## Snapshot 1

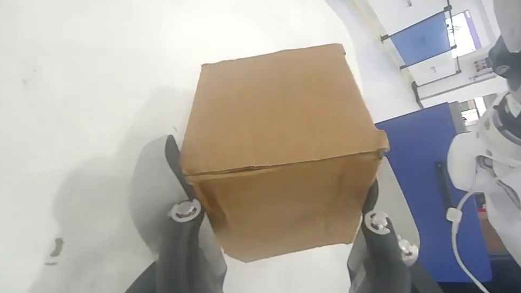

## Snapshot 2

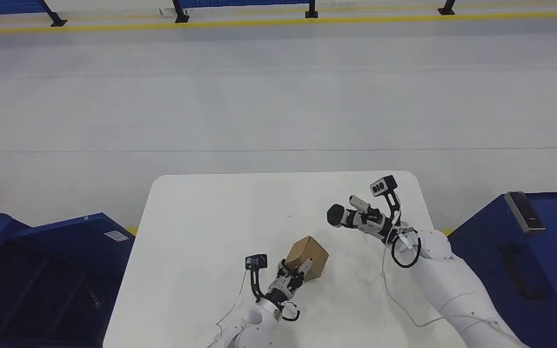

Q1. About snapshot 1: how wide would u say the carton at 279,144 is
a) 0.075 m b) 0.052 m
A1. a)

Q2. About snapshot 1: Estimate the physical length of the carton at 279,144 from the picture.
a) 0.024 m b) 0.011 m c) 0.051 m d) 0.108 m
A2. d)

